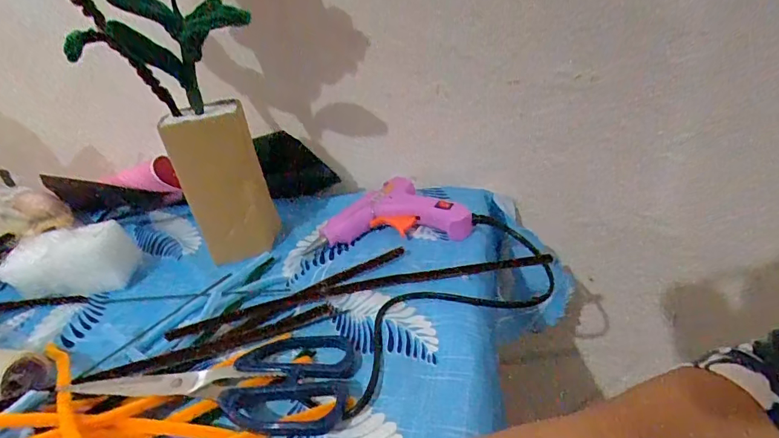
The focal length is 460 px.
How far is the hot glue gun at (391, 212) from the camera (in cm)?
41.3
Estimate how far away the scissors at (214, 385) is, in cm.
29.4
